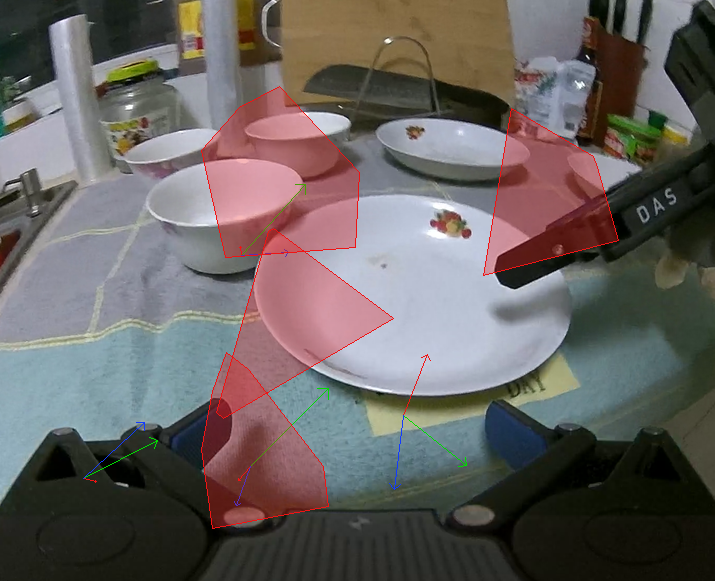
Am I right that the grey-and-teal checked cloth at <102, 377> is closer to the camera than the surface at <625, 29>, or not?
yes
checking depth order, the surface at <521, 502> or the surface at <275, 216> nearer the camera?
the surface at <521, 502>
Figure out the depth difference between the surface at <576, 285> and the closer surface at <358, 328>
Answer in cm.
4.0 cm
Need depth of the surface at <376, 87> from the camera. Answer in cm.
48.0 cm
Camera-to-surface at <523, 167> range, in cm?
45.4 cm
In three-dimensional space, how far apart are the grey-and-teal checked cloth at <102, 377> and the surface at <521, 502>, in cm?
22.4 cm
